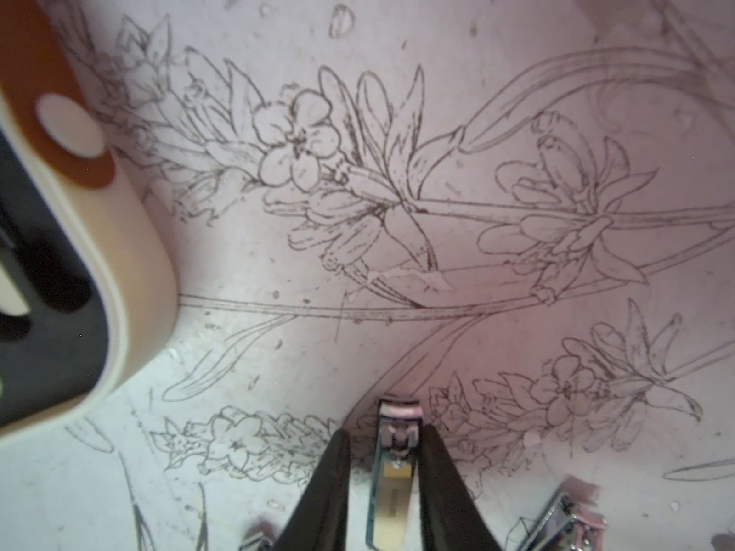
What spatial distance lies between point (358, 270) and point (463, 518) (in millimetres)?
56

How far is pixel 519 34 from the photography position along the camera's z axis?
0.069 meters

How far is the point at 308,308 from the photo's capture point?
8.7 centimetres

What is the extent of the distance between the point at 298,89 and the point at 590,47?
0.070m

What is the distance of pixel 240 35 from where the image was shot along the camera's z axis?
0.071 meters

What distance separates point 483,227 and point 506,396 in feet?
0.162

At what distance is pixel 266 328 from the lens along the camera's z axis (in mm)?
89

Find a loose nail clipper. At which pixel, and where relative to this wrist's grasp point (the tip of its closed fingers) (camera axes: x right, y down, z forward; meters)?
(392,496), offset (0.002, 0.015, 0.000)

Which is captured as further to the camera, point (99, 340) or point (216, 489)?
point (216, 489)

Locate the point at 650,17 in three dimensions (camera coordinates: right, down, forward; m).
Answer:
(0.066, -0.056, 0.067)

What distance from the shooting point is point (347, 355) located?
0.297ft

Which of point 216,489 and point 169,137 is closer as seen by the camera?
point 169,137

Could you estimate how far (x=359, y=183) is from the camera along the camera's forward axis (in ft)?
0.257

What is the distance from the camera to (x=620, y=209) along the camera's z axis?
0.255 ft

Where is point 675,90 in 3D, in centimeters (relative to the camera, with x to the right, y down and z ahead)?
(7.6, -4.2, 7.0)

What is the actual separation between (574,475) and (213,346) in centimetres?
12.0

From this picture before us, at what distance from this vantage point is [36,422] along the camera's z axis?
79 mm

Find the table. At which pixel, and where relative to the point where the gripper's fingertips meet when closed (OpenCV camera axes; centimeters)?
(523,310), offset (3.8, -3.9, -1.1)

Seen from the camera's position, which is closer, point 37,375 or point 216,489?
point 37,375
